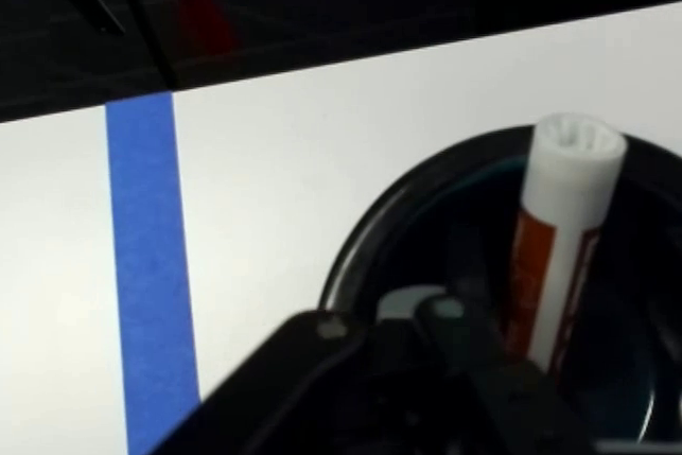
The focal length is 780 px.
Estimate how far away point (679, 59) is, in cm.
27.5
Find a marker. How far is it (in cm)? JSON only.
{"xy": [557, 246], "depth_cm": 16.3}
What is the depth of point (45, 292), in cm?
25.8
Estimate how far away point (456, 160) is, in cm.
17.3
